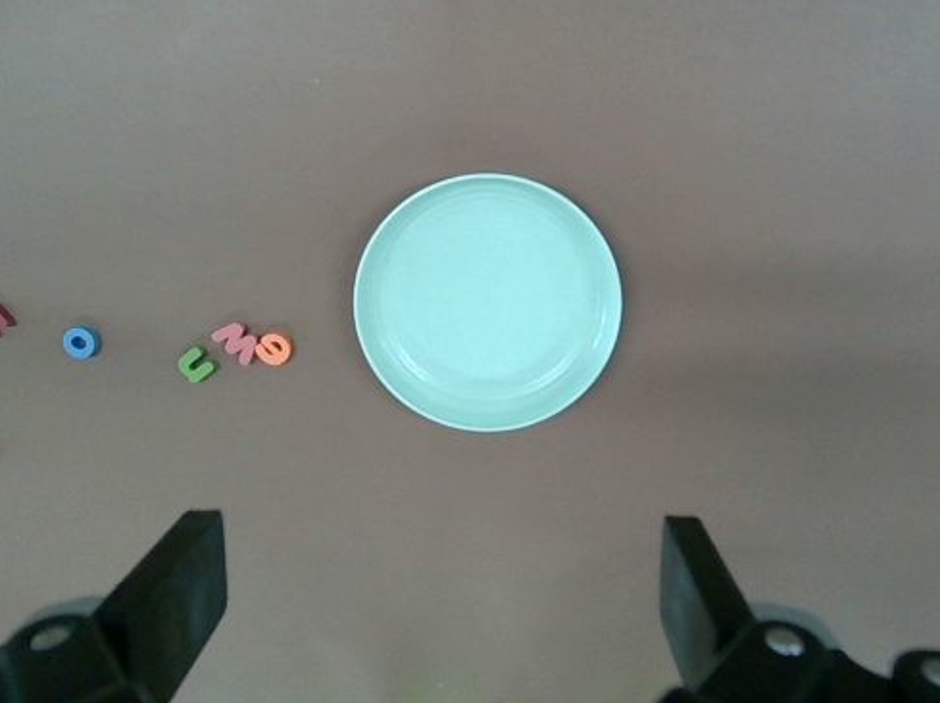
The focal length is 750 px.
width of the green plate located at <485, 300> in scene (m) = 0.20
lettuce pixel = lettuce not visible
